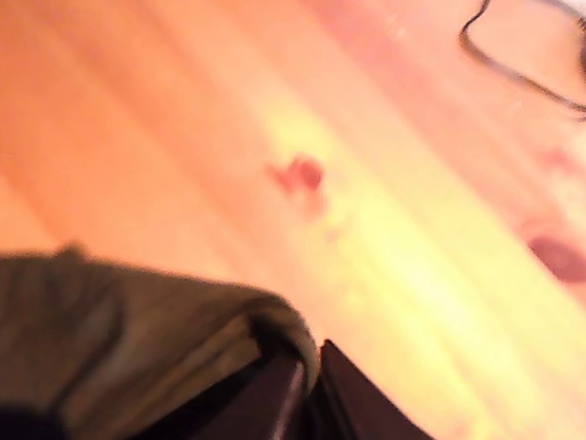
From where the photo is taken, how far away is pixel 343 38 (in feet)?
1.16

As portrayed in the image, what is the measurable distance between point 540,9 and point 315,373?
42.7 centimetres

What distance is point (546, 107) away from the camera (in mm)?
402

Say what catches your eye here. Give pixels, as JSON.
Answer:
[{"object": "underwear", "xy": [48, 321]}]

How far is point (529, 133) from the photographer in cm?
38.1

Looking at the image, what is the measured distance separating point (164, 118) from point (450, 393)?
0.16 m

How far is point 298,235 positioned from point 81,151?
91mm

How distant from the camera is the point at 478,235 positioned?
1.037 ft

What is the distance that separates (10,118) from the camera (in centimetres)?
24.3

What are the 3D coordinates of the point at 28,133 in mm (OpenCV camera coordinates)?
(-98, -32, 243)

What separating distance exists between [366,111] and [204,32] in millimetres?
88

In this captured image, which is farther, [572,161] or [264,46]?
[572,161]

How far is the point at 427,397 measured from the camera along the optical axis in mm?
255

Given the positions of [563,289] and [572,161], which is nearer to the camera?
[563,289]

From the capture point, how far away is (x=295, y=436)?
10.6 centimetres

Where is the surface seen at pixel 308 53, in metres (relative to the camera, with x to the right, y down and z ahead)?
(0.008, -0.085, 0.333)

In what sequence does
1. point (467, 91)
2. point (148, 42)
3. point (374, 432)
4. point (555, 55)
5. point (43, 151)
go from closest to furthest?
point (374, 432) < point (43, 151) < point (148, 42) < point (467, 91) < point (555, 55)

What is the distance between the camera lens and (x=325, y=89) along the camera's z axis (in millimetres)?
325
